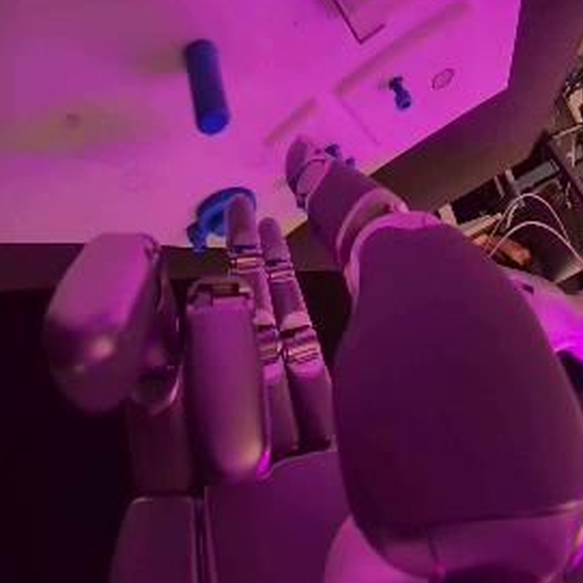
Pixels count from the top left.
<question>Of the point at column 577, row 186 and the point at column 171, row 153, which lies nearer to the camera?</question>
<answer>point at column 171, row 153</answer>
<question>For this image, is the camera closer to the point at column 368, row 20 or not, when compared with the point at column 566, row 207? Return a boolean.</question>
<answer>true</answer>
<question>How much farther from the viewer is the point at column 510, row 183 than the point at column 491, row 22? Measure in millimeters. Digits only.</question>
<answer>906</answer>
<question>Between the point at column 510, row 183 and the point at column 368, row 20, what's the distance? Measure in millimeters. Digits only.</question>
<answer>1378</answer>
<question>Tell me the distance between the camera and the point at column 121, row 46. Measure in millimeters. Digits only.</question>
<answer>113</answer>
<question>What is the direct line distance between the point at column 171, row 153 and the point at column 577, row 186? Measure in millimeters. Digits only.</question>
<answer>785</answer>
